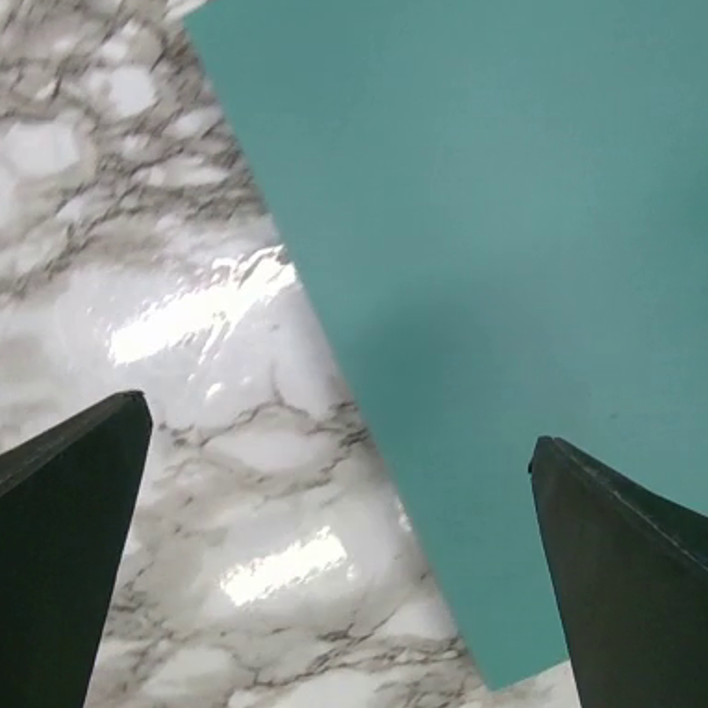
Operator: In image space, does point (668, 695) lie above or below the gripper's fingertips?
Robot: Below
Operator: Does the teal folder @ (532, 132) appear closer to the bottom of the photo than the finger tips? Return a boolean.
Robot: False
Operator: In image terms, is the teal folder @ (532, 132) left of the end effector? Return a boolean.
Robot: False
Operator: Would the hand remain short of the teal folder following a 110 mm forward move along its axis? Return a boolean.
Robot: True
